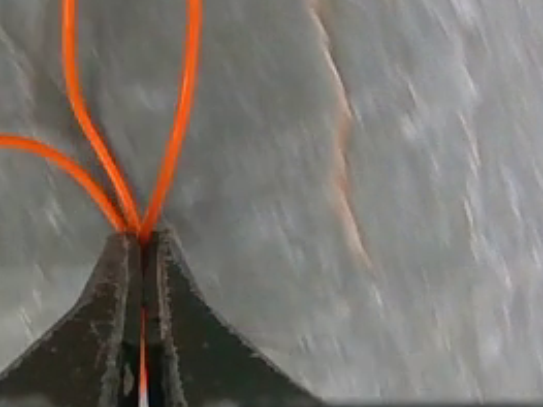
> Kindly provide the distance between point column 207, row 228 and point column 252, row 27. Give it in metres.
0.04 m
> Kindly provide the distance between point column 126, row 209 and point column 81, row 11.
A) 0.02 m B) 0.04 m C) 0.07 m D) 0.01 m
B
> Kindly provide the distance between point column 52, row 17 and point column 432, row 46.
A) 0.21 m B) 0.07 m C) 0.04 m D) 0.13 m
B
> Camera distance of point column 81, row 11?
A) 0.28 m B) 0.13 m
B
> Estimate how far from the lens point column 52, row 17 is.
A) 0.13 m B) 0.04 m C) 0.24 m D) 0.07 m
A
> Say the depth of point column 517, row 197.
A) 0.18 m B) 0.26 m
A
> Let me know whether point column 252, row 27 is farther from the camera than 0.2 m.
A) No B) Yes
A
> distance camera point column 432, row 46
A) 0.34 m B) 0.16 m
B
